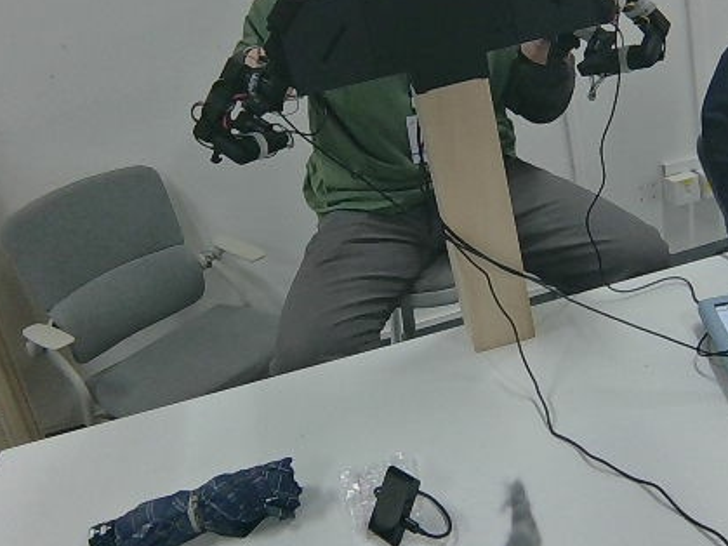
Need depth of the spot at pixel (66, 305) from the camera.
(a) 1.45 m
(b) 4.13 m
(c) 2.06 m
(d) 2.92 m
c
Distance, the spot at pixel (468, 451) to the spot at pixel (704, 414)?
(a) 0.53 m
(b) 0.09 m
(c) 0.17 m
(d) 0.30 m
d
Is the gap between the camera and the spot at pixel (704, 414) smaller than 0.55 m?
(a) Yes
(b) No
b
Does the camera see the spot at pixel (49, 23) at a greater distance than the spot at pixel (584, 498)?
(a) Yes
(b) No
a
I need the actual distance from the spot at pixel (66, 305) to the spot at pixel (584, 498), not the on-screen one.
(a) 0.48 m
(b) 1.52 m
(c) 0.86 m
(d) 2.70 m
b
